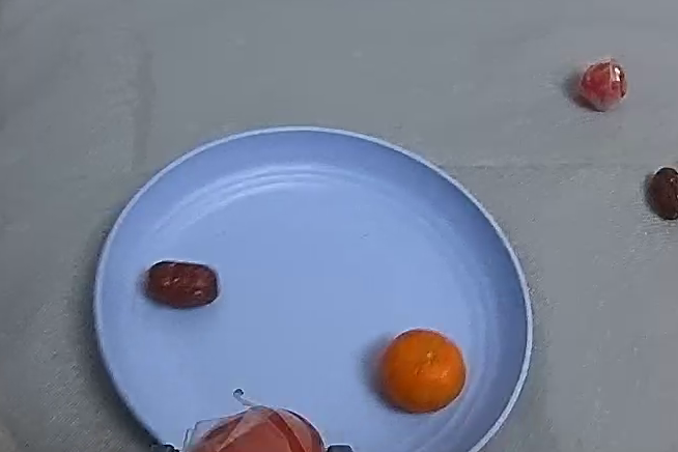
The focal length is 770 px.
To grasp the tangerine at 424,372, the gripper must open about 3.7 centimetres.
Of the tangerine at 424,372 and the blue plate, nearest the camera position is the tangerine.
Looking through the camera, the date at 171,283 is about 34.3 centimetres away.
